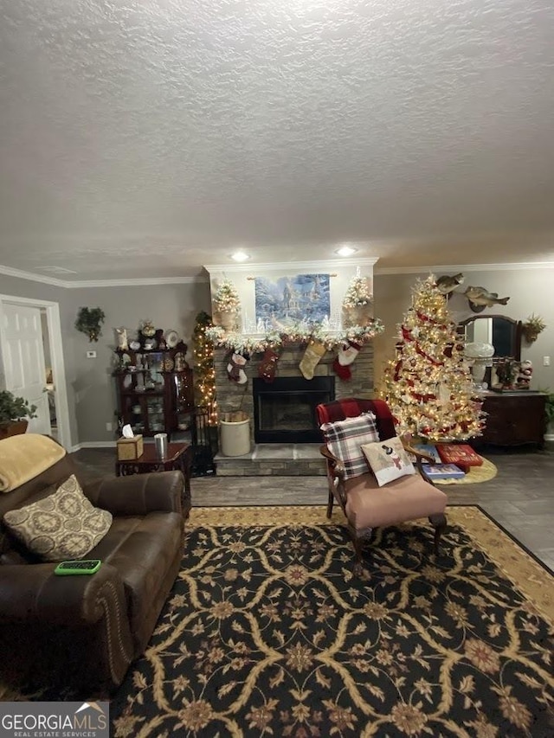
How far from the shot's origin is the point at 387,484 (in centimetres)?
266

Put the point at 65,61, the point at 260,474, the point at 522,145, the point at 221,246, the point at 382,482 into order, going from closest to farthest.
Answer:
the point at 65,61 → the point at 522,145 → the point at 382,482 → the point at 221,246 → the point at 260,474

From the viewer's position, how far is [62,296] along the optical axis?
16.7 feet

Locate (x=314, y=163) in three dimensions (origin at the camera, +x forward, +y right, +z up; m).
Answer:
(1.87, 0.20, 1.10)

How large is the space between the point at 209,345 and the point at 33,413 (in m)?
2.23

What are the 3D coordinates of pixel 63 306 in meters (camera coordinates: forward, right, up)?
(5.09, -3.12, 0.91)

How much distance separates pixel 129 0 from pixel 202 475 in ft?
13.0

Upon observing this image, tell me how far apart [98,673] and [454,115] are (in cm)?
291

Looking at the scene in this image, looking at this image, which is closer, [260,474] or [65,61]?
[65,61]

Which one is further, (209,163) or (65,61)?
(209,163)

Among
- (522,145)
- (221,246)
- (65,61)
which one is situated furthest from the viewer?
(221,246)

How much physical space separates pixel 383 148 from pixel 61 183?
181 cm

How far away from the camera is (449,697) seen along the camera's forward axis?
1.57 metres

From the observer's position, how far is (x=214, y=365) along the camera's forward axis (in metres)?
4.63

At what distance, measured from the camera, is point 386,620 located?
1987 mm

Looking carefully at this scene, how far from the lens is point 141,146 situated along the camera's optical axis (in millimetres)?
1683

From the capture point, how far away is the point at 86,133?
1.56 m

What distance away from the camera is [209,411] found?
187 inches

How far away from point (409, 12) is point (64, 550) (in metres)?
2.63

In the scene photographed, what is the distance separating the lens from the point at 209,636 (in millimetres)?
1918

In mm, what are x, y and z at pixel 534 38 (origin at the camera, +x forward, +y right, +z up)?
(1113, 823, 1056)

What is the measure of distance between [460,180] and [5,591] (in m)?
3.19

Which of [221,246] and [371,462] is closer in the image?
[371,462]
